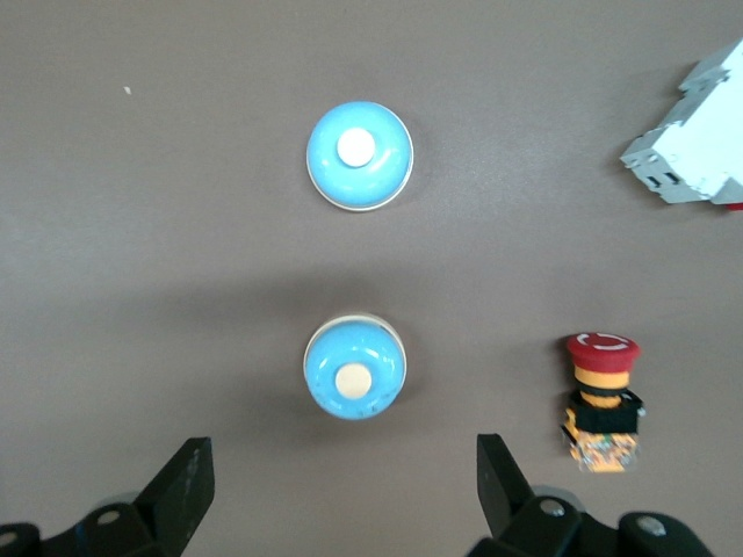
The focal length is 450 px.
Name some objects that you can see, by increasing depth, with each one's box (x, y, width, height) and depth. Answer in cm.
- white plastic module: [621, 41, 122, 163]; 23.5 cm
- blue round lid: [306, 101, 107, 110]; 23.6 cm
- red emergency stop button: [568, 333, 73, 41]; 25.2 cm
- blue round lid: [304, 316, 102, 104]; 25.2 cm

